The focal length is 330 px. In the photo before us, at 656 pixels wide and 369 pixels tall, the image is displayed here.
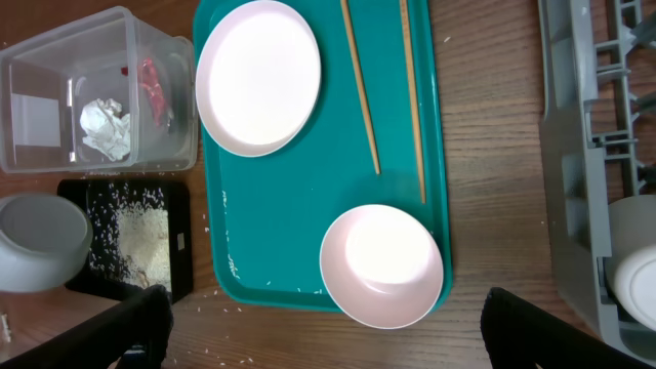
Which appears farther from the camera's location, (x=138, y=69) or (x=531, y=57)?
(x=138, y=69)

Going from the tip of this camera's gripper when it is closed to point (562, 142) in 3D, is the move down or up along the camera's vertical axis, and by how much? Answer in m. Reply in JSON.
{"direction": "up", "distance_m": 0.064}

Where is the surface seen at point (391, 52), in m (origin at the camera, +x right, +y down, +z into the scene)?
(0.069, -0.136, 0.346)

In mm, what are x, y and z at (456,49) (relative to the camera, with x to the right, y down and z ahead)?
(128, -130, 321)

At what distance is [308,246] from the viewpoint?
400 mm

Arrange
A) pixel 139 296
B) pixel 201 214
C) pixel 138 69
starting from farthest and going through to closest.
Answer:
1. pixel 201 214
2. pixel 138 69
3. pixel 139 296

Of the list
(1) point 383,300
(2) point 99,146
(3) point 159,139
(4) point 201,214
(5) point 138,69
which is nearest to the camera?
(1) point 383,300

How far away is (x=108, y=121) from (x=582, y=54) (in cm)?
57.0

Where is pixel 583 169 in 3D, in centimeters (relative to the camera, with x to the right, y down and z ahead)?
(16.1, -0.8, 20.5)

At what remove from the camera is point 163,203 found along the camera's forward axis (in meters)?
0.50

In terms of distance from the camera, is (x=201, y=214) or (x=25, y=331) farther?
(x=25, y=331)

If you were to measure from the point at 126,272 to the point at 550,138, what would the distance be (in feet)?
2.01

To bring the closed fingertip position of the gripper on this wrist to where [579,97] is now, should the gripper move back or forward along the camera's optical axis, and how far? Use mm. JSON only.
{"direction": "forward", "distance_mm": 104}

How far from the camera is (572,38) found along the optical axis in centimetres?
20.0

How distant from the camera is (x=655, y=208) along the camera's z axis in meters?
0.22

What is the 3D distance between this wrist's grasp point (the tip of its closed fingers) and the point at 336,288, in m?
0.26

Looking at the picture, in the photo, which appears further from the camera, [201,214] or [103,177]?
[103,177]

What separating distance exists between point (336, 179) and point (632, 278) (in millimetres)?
258

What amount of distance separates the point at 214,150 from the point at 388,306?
11.68 inches

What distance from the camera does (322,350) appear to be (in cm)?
40.1

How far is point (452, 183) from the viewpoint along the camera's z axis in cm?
32.9

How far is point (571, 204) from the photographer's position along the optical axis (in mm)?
236

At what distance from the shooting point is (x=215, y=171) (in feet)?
1.48

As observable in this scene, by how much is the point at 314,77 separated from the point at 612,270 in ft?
1.02

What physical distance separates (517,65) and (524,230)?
5.95 inches

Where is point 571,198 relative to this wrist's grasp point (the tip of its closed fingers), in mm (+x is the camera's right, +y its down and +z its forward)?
(175, -24, 139)

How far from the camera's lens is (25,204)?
0.36 metres
